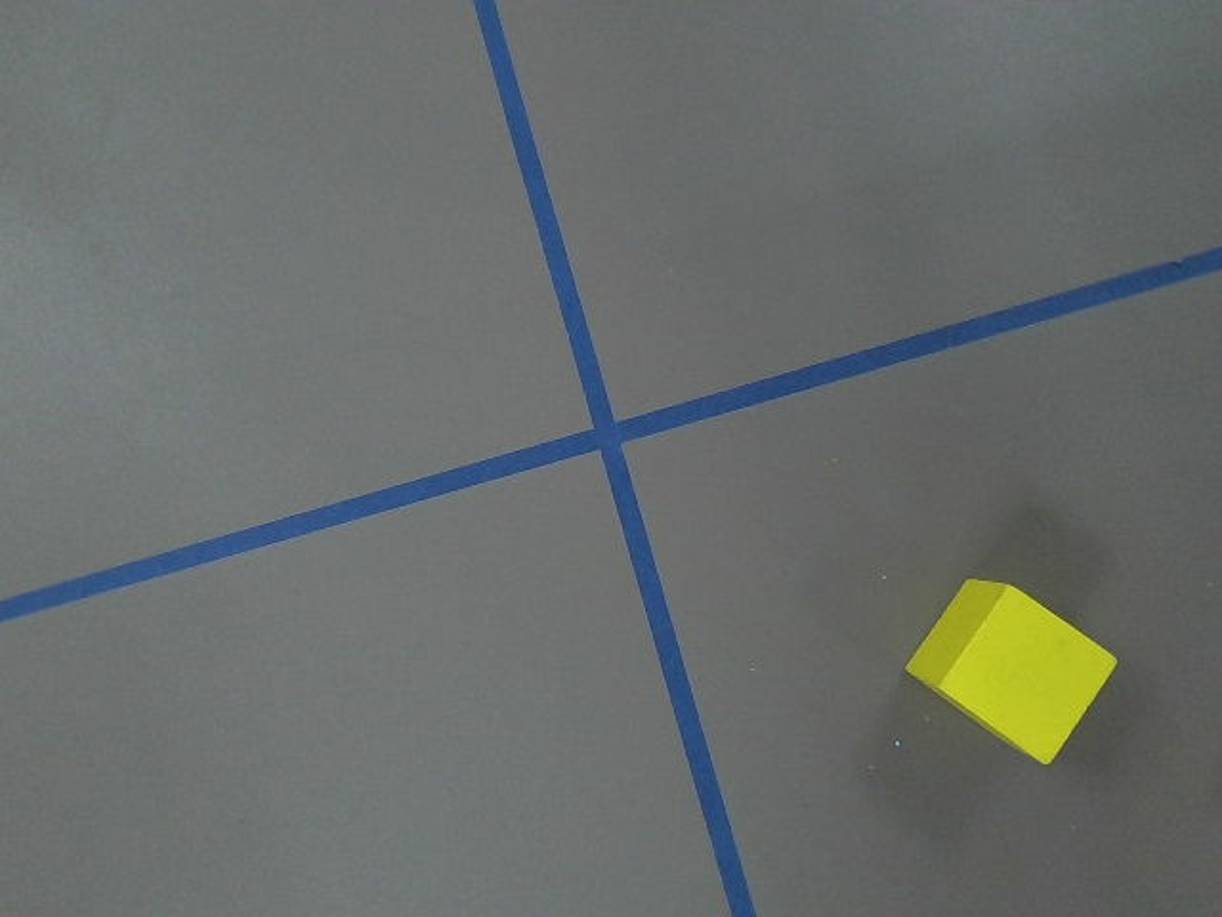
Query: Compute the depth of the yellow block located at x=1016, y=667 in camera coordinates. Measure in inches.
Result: About 13 inches.
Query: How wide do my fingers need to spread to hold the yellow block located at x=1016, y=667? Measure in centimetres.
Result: About 6 centimetres.
